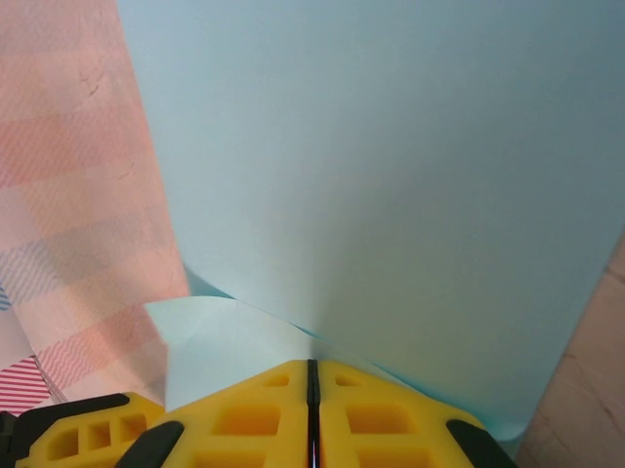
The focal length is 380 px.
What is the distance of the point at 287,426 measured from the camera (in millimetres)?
61

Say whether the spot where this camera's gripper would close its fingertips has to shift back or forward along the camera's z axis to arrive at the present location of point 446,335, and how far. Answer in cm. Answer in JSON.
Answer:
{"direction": "back", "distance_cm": 2.8}

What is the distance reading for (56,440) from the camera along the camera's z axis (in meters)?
0.143

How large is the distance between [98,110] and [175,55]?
0.053m

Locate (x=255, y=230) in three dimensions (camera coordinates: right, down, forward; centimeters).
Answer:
(-1.2, -0.1, 8.9)

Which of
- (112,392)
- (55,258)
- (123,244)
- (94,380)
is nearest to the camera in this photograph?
(123,244)

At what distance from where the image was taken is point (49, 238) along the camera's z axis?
0.762ft

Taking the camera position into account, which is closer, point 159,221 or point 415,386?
point 415,386

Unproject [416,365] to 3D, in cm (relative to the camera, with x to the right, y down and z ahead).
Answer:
(2.0, 2.4, 7.2)

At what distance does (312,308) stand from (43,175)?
0.576 feet

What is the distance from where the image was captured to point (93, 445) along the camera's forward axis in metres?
0.146

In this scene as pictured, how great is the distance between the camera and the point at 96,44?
10.7 centimetres

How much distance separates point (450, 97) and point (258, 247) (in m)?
0.055

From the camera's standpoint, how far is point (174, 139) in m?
0.099

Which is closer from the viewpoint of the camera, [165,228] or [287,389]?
[287,389]

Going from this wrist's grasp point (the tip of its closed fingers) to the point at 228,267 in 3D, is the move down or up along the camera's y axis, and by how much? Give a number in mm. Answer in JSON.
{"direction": "up", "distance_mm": 26}

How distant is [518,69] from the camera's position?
0.044m

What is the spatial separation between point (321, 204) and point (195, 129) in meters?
0.039

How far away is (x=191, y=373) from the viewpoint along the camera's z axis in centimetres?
12.7

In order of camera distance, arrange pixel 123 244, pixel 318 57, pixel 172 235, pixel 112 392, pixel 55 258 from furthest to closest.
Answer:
pixel 112 392 → pixel 55 258 → pixel 123 244 → pixel 172 235 → pixel 318 57

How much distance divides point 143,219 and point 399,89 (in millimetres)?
103

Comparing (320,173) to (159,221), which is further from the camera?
(159,221)

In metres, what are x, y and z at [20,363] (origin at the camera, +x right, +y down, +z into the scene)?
(-0.458, 0.204, 0.604)

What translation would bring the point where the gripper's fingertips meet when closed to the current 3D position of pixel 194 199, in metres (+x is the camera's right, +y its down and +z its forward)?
(-0.032, -0.045, 0.010)

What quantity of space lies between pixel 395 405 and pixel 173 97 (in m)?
0.083

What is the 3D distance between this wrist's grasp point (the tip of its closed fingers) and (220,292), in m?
0.037

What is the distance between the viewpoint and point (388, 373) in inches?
3.06
